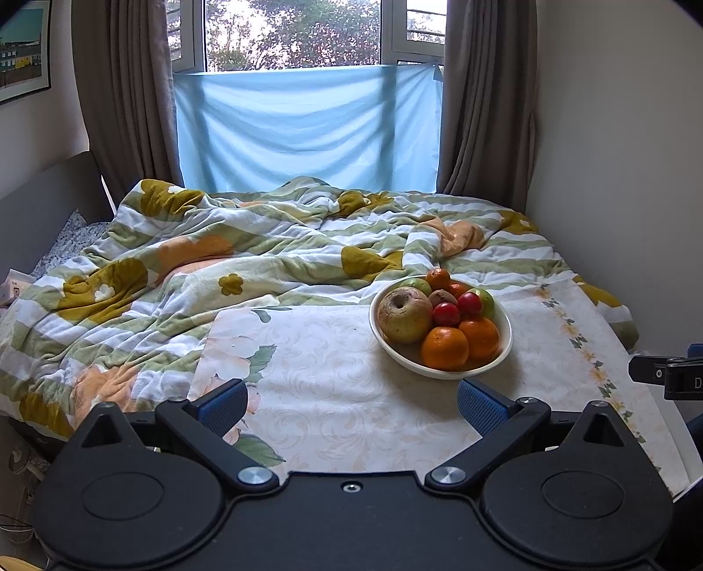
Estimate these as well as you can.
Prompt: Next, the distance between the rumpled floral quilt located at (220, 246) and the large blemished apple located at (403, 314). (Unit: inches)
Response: My estimate is 27.5 in.

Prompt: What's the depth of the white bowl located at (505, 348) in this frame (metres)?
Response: Approximately 0.375 m.

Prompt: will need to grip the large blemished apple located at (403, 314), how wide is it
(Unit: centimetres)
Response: 7.1 cm or so.

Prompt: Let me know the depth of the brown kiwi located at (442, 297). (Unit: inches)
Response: Roughly 15.5 in.

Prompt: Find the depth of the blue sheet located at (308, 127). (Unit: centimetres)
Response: Depth: 133.3 cm.

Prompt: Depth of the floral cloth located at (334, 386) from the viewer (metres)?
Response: Depth: 0.367 m.

